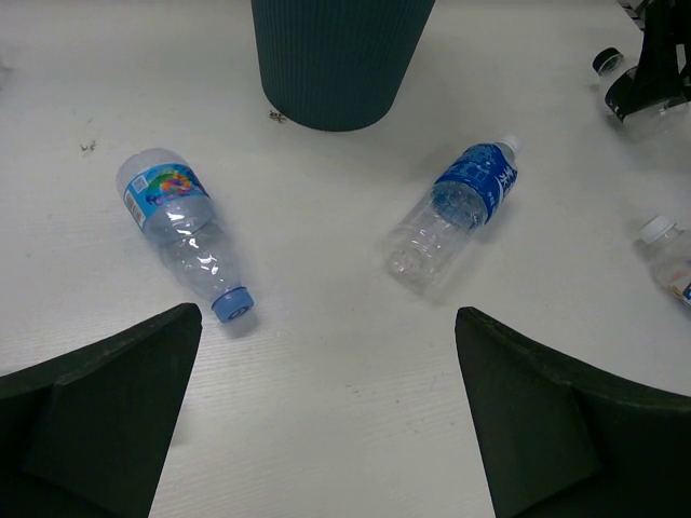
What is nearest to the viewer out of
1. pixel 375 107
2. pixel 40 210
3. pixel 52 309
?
pixel 52 309

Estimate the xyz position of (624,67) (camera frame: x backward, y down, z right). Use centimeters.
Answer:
(-52.1, -24.8, 35.4)

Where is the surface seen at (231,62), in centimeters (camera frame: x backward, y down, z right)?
(-51.7, -25.1, -13.6)

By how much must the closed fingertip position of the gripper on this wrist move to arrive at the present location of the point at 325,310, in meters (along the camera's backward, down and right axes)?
(-0.233, 0.023, -0.009)

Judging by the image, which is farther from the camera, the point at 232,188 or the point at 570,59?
the point at 570,59

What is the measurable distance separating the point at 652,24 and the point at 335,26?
1.136 ft

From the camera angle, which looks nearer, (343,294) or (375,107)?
(343,294)

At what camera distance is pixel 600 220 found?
478 millimetres

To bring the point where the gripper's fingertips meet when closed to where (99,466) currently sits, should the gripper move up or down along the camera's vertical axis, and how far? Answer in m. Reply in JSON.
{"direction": "down", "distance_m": 0.027}

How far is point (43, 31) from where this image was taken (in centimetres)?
49.8

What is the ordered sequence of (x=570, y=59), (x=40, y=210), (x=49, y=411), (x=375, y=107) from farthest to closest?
(x=570, y=59)
(x=375, y=107)
(x=40, y=210)
(x=49, y=411)

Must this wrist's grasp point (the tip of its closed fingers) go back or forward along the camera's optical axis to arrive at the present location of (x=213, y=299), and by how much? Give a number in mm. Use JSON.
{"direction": "forward", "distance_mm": 193}

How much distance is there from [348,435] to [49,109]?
0.453m

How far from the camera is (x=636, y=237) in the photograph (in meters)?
0.474

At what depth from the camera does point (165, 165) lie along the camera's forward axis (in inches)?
13.99

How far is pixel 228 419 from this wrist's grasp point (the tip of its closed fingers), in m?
0.223

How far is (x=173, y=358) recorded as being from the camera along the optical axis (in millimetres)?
128

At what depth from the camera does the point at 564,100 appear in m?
0.570

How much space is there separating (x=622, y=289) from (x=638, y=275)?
31 millimetres

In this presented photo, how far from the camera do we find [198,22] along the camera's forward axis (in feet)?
1.781

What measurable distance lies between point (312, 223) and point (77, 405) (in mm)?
348

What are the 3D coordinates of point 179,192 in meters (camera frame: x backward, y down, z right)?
(-0.347, -0.060, -0.133)

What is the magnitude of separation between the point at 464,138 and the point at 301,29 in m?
0.237

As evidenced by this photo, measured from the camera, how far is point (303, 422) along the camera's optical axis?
336 mm

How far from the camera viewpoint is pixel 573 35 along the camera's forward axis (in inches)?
25.61

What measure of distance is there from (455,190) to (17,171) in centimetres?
42.4

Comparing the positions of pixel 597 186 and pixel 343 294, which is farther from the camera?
pixel 597 186
